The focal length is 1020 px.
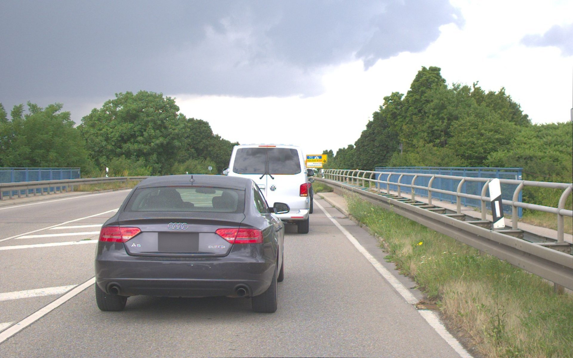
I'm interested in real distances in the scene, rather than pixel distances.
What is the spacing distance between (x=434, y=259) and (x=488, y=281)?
10.3ft

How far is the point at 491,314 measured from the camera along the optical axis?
921cm

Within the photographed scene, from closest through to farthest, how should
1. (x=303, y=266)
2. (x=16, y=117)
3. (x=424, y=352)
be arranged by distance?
(x=424, y=352) < (x=303, y=266) < (x=16, y=117)

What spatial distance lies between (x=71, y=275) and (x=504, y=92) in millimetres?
63977

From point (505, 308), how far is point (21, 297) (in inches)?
213

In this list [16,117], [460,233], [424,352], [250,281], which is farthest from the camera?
[16,117]

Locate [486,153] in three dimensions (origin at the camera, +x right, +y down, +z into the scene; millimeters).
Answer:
(11040, -1180, 56023)

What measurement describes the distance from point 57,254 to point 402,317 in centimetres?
816

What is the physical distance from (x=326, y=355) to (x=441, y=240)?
8007mm

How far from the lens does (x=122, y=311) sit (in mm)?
10099

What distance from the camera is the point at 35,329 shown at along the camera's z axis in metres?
9.39

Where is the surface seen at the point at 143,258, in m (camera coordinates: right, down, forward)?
(-1.31, 0.76, 9.47)

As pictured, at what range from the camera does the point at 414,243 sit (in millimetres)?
16504

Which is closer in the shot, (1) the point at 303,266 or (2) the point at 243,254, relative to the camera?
(2) the point at 243,254

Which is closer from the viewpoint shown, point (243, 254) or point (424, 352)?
point (424, 352)

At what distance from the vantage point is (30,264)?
15.2m

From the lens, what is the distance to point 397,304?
11.4 m

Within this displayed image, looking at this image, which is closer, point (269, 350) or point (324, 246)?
point (269, 350)

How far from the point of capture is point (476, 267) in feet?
39.1

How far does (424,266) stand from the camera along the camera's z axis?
1239cm

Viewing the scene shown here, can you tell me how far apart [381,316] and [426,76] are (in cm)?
5466

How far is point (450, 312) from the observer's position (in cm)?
1034

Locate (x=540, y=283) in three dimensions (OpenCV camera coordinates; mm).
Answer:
(2831, 1187, 11308)
